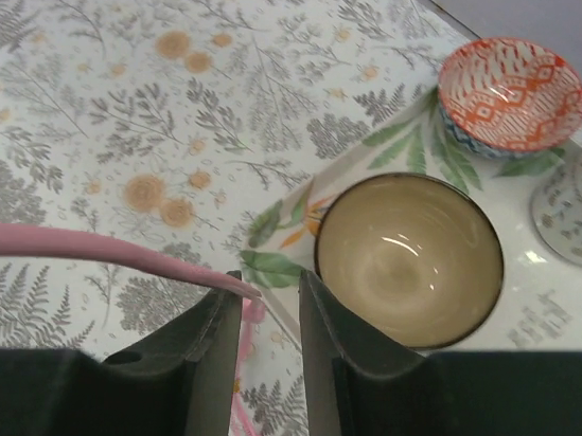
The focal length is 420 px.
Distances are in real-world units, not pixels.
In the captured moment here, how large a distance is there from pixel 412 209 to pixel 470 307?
0.277 ft

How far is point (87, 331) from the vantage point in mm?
350

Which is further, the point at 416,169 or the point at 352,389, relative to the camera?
the point at 416,169

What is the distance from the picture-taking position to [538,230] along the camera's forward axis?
0.356 metres

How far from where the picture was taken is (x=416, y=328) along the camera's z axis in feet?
1.004

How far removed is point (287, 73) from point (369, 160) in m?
0.133

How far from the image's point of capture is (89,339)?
0.347 meters

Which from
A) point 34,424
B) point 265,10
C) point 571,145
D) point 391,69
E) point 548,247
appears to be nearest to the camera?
point 34,424

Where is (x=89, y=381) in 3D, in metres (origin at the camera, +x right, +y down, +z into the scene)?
(-0.018, 0.014, 0.035)

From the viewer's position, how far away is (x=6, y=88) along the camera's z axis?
0.449 metres

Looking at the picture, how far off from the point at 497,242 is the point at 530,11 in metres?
0.267

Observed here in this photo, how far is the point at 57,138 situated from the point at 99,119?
4.7cm

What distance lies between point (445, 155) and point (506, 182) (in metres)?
0.058

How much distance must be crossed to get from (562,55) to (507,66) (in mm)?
72

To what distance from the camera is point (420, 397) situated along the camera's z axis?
0.119 ft

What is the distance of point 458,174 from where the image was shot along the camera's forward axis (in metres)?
0.388

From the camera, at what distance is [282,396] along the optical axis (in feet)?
1.075

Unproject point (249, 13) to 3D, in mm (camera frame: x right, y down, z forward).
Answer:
(-47, -234, 477)

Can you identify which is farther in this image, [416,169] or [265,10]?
[265,10]

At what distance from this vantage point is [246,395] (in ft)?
1.078

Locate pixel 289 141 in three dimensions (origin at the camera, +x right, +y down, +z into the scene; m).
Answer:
(-0.001, -0.075, 0.413)

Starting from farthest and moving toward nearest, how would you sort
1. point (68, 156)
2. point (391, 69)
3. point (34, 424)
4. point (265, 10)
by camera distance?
1. point (265, 10)
2. point (391, 69)
3. point (68, 156)
4. point (34, 424)
